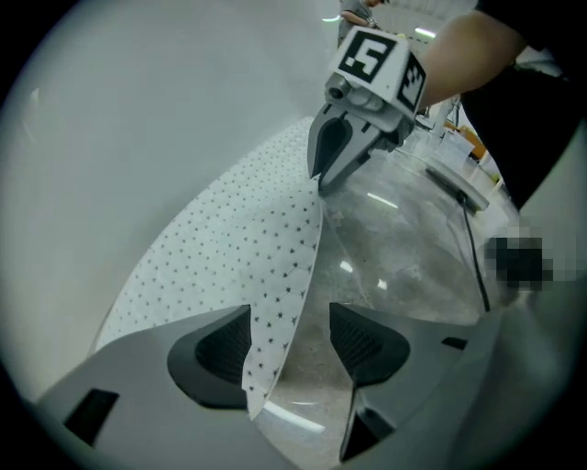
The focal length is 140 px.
As for point 230,153 and point 315,146, the farther away is point 230,153.
Looking through the camera, point 201,118 is about 149 millimeters away.
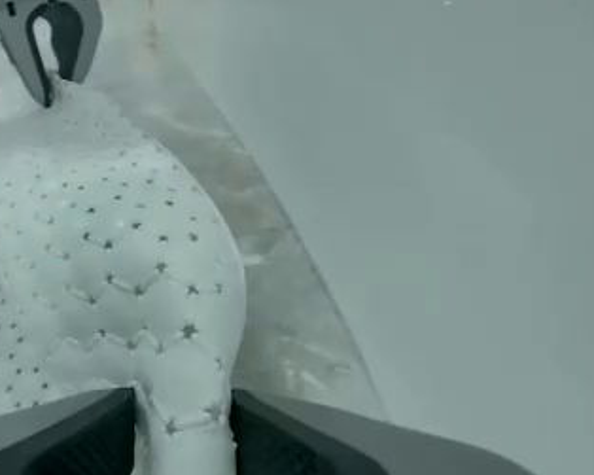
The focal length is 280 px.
As for point 97,10 and point 146,80, the farther away is point 146,80.
Looking through the camera, point 67,80 is about 192 millimeters away.
